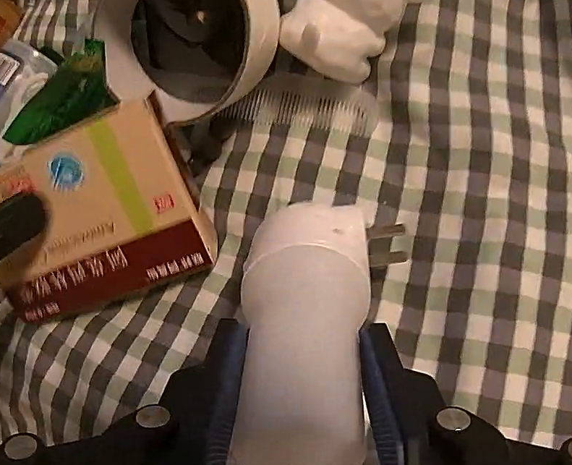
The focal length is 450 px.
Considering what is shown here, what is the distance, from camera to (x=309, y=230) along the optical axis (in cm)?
14.1

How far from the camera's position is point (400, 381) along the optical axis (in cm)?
9.1

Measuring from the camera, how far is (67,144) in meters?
0.147

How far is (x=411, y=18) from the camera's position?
0.180 metres

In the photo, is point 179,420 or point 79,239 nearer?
point 179,420

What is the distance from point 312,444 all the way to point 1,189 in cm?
14.5

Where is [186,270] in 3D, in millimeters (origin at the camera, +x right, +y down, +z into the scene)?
(-39, 15, 173)

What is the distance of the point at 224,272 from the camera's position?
7.17 inches

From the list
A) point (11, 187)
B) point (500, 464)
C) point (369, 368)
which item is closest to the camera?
point (500, 464)

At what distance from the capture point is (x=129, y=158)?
0.152m

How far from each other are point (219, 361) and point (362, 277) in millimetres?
55

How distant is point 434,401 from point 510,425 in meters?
0.073

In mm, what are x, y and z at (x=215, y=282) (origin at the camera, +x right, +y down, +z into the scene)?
(-29, 21, 181)

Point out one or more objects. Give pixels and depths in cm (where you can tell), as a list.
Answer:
- clear comb (303, 110)
- white cylinder tub (187, 30): 19.2 cm

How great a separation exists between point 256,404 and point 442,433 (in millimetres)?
45

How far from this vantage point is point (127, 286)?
172 millimetres

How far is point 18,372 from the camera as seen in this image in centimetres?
17.6

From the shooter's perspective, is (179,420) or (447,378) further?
(447,378)
